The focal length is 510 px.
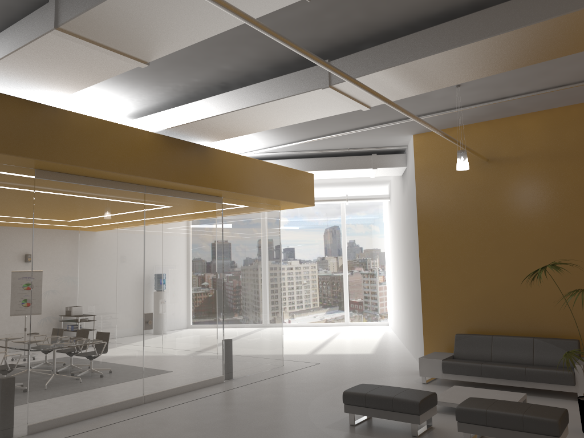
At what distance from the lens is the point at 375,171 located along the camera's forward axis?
11.3 metres

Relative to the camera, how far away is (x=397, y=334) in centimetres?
1432

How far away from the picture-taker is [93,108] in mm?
7858

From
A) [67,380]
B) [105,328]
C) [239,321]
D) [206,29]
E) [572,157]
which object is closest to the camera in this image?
[206,29]

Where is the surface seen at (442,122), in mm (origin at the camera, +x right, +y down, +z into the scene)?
(2699, -1736, 9083)

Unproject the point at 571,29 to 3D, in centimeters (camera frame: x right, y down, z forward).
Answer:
(261, -177, 473)

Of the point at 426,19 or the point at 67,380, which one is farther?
the point at 67,380

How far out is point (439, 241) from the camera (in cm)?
941

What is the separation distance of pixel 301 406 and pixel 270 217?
422cm

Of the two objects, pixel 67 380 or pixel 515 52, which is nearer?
pixel 515 52

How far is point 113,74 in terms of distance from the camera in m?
5.60

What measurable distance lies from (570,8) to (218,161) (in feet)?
18.3

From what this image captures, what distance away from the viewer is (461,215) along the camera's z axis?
921 centimetres

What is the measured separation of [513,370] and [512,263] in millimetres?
1934

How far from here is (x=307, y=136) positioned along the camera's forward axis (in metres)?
9.76

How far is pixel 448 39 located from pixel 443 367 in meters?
5.26

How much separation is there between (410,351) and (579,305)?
4.21m

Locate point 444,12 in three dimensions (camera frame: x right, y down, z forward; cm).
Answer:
(157, -212, 519)

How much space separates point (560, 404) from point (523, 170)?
379 cm

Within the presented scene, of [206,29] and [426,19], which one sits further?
[426,19]

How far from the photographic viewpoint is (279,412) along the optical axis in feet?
22.5

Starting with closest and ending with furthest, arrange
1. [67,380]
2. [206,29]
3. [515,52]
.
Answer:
[206,29]
[515,52]
[67,380]

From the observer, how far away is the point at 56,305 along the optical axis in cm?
656
